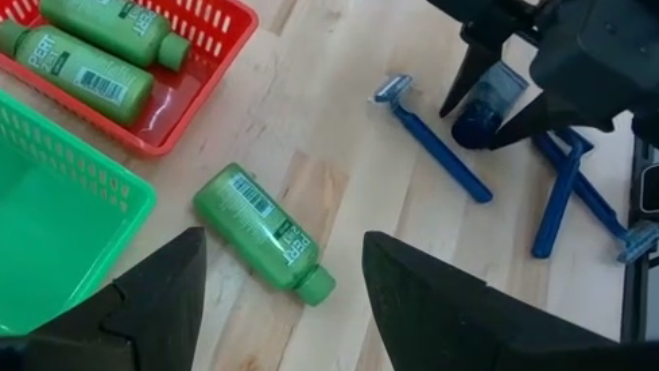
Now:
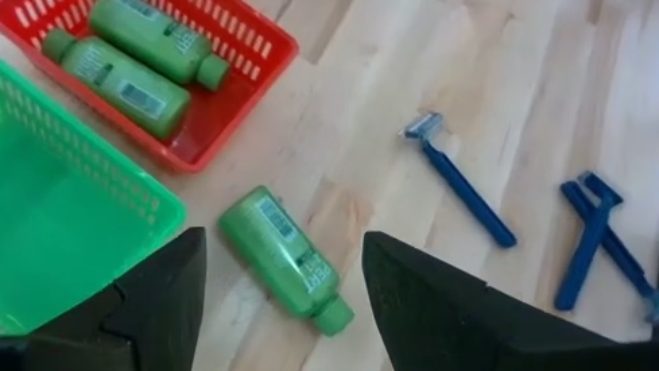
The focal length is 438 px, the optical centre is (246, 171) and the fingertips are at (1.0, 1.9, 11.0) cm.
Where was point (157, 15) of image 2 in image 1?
out of view
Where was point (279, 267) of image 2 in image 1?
[258, 243]
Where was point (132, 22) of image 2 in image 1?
[85, 6]
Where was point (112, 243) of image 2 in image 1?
[87, 234]
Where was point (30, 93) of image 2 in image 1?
out of view
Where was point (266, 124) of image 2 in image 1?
[232, 100]
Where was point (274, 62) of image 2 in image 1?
[234, 37]
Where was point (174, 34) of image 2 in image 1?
[130, 15]
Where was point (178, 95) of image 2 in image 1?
[140, 78]
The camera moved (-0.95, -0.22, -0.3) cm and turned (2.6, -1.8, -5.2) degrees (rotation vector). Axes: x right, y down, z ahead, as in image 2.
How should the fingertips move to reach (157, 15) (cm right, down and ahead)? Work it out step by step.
Match in image 1: out of view, so can't triangulate
Depth by eye ≈ 28.5 cm
Right of the camera = (x - centre x) · depth / focal length = (157 - 246) · 28.5 / 438 = -5.8 cm
Down from the camera = (y - centre y) · depth / focal length = (15 - 171) · 28.5 / 438 = -10.2 cm
From the fingertips = (right, down, depth) - fingertips = (-5.8, -10.2, 28.5) - (1.0, 1.9, 11.0) = (-6.8, -12.1, 17.5) cm
Between the fingers? no
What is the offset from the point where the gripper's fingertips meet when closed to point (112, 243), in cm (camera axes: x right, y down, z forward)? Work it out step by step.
Match in image 1: (87, 234)
Lens distortion: small
Corrected for the turn = (87, 234) rotated by (-2.6, 1.8, 5.2) degrees = (95, 240)
Parallax in x = 95 - 112 = -17 px
Pixels from centre = 95 - 246 = -151 px
Depth = (focal length · move right - pixels from centre · move ahead) / parallax = (438 · (-0.95) - (-151) · (-0.3)) / (-17) = (-416.1 - 45.3) / (-17) = -461.4 / (-17) = 27.1 cm
Right of the camera = (x - centre x) · depth / focal length = (112 - 246) · 27.1 / 438 = -8.3 cm
Down from the camera = (y - centre y) · depth / focal length = (243 - 171) · 27.1 / 438 = 4.5 cm
From the fingertips = (right, down, depth) - fingertips = (-8.3, 4.5, 27.1) - (1.0, 1.9, 11.0) = (-9.3, 2.6, 16.1) cm
Between the fingers? no
